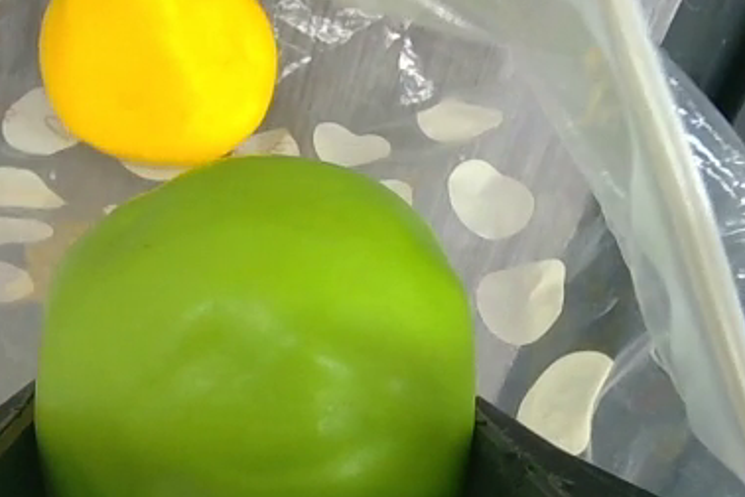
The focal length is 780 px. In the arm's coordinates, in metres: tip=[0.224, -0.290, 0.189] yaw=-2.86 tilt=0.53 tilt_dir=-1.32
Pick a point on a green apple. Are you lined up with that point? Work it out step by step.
Green apple: pixel (259, 377)
Spot straight below the gripper: (258, 398)
Error right in the image ≈ 0.000 m
Error up in the image ≈ 0.024 m
Image right, in the arm's axes = (cos(yaw), sin(yaw)) = (cos(-2.86), sin(-2.86)) = (-0.961, -0.278)
Image up, in the arm's axes = (-sin(yaw), cos(yaw)) = (0.278, -0.961)
Move = error right × image right + error up × image up = 0.000 × (-0.961, -0.278) + 0.024 × (0.278, -0.961) = (0.007, -0.023) m
New position = tip + move = (0.224, -0.290) + (0.007, -0.023) = (0.231, -0.313) m
Distance to move = √(0.007² + (-0.023)²) = 0.024 m
Lined up (within 0.02 m)? 0.024 ≥ 0.02, so no
